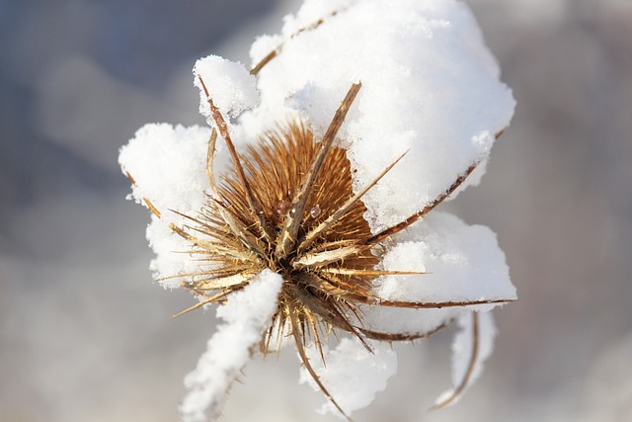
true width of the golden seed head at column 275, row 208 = 35 mm
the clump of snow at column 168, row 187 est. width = 15 mm
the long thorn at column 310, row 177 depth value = 138 mm
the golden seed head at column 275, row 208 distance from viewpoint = 149 mm
